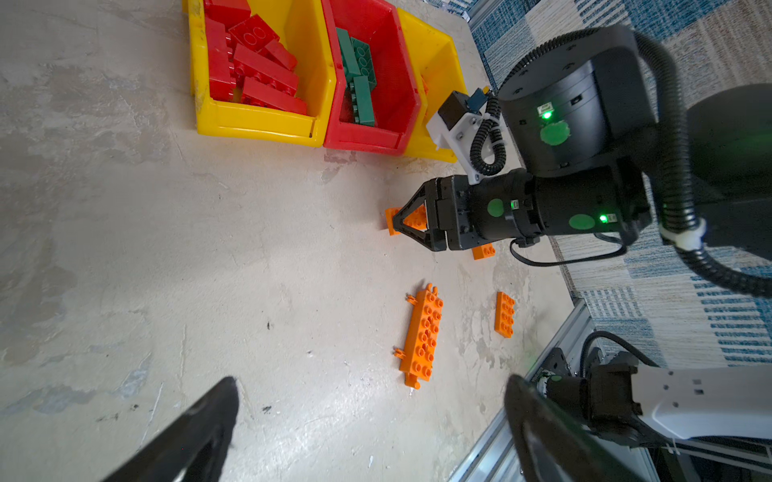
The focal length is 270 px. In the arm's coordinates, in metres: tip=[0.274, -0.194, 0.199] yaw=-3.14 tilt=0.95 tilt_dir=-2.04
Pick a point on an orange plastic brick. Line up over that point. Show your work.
Orange plastic brick: pixel (416, 355)
Where the gripper would land: (254, 358)
Offset right in the picture ≈ 0.177 m
Offset up in the picture ≈ -0.003 m
Picture right, in the arm's axes = (cos(yaw), sin(yaw)) = (cos(-3.14), sin(-3.14)) = (-1.000, -0.002)
Picture up, in the arm's axes = (-sin(yaw), cos(yaw)) = (0.002, -1.000)
Move = offset right × picture right + offset up × picture up = 0.177 × (-1.000, -0.002) + (-0.003) × (0.002, -1.000) = (-0.177, 0.003) m
New position = tip + move = (0.274, -0.194) + (-0.177, 0.003) = (0.097, -0.191) m
Length of the move = √((-0.177)² + 0.003²) = 0.177 m
Lined up before the move (within 0.02 m)? 0.177 ≥ 0.02, so no
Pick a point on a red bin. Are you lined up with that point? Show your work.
Red bin: pixel (368, 19)
Where the gripper would land: (254, 358)
Offset right in the picture ≈ 0.079 m
Offset up in the picture ≈ 0.390 m
Picture right, in the arm's axes = (cos(yaw), sin(yaw)) = (cos(-3.14), sin(-3.14)) = (-1.000, -0.002)
Picture up, in the arm's axes = (-sin(yaw), cos(yaw)) = (0.002, -1.000)
Move = offset right × picture right + offset up × picture up = 0.079 × (-1.000, -0.002) + 0.390 × (0.002, -1.000) = (-0.078, -0.390) m
New position = tip + move = (0.274, -0.194) + (-0.078, -0.390) = (0.196, -0.584) m
Length of the move = √((-0.078)² + (-0.390)²) = 0.398 m
Lined up (within 0.02 m)? 0.398 ≥ 0.02, so no
